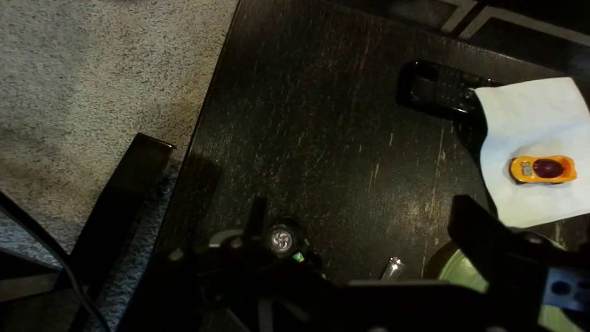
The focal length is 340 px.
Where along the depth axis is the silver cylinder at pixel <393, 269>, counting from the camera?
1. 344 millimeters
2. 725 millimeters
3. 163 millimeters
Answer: 1.
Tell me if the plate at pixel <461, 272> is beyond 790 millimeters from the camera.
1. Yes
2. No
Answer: 2.
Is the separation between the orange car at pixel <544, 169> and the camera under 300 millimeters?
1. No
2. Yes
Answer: 1.
